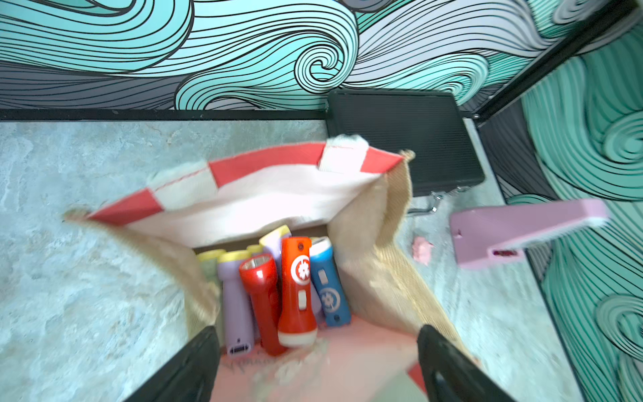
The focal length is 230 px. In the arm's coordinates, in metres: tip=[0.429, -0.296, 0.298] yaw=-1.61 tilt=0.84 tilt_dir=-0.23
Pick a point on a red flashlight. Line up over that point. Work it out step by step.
Red flashlight: at (261, 303)
Spot straight below the gripper: (283, 307)
Error right in the picture ≈ -0.026 m
Error up in the picture ≈ 0.004 m
Picture right, in the arm's axes = (cos(yaw), sin(yaw)) = (cos(-1.61), sin(-1.61)) = (-0.039, -0.999)
Picture up, in the arm's axes = (-sin(yaw), cos(yaw)) = (0.999, -0.039)
Move = error right × picture right + error up × picture up = -0.026 × (-0.039, -0.999) + 0.004 × (0.999, -0.039) = (0.005, 0.026) m
Goal = tip + move = (0.429, -0.296) + (0.005, 0.026) = (0.434, -0.270) m
Distance to move = √(0.005² + 0.026²) = 0.026 m
Lined up to begin with (within 0.02 m)? 0.026 ≥ 0.02, so no
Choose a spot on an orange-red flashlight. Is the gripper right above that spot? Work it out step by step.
Orange-red flashlight: at (298, 291)
Spot straight below the gripper: (283, 307)
Error right in the picture ≈ 0.016 m
Error up in the picture ≈ 0.017 m
Picture right, in the arm's axes = (cos(yaw), sin(yaw)) = (cos(-1.61), sin(-1.61)) = (-0.039, -0.999)
Picture up, in the arm's axes = (-sin(yaw), cos(yaw)) = (0.999, -0.039)
Move = error right × picture right + error up × picture up = 0.016 × (-0.039, -0.999) + 0.017 × (0.999, -0.039) = (0.016, -0.017) m
Goal = tip + move = (0.429, -0.296) + (0.016, -0.017) = (0.445, -0.313) m
Distance to move = √(0.016² + (-0.017)²) = 0.023 m
Lined up (within 0.02 m)? 0.023 ≥ 0.02, so no
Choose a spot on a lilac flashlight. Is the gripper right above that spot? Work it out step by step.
Lilac flashlight: at (235, 306)
Spot straight below the gripper: (283, 307)
Error right in the picture ≈ -0.059 m
Error up in the picture ≈ 0.000 m
Picture right, in the arm's axes = (cos(yaw), sin(yaw)) = (cos(-1.61), sin(-1.61)) = (-0.039, -0.999)
Picture up, in the arm's axes = (-sin(yaw), cos(yaw)) = (0.999, -0.039)
Move = error right × picture right + error up × picture up = -0.059 × (-0.039, -0.999) + 0.000 × (0.999, -0.039) = (0.002, 0.059) m
Goal = tip + move = (0.429, -0.296) + (0.002, 0.059) = (0.431, -0.237) m
Distance to move = √(0.002² + 0.059²) = 0.059 m
Lined up (within 0.02 m)? 0.059 ≥ 0.02, so no
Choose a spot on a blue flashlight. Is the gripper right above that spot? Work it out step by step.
Blue flashlight: at (328, 296)
Spot straight below the gripper: (283, 307)
Error right in the picture ≈ 0.065 m
Error up in the picture ≈ 0.011 m
Picture right, in the arm's axes = (cos(yaw), sin(yaw)) = (cos(-1.61), sin(-1.61)) = (-0.039, -0.999)
Picture up, in the arm's axes = (-sin(yaw), cos(yaw)) = (0.999, -0.039)
Move = error right × picture right + error up × picture up = 0.065 × (-0.039, -0.999) + 0.011 × (0.999, -0.039) = (0.008, -0.065) m
Goal = tip + move = (0.429, -0.296) + (0.008, -0.065) = (0.437, -0.361) m
Distance to move = √(0.008² + (-0.065)²) = 0.065 m
Lined up (within 0.02 m)? 0.065 ≥ 0.02, so no
